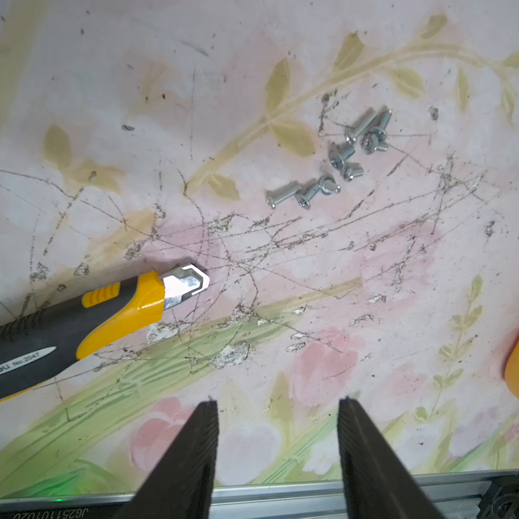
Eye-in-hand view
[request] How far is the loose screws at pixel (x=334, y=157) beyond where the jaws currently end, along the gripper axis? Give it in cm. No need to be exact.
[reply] 13 centimeters forward.
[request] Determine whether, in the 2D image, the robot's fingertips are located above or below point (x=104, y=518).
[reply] In the 2D image, the robot's fingertips are above point (x=104, y=518).
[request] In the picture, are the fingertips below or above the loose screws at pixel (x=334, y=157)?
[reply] In the picture, the fingertips are below the loose screws at pixel (x=334, y=157).
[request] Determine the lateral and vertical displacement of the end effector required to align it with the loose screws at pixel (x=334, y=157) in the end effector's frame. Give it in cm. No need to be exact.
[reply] Go 4 centimeters right and 6 centimeters up.
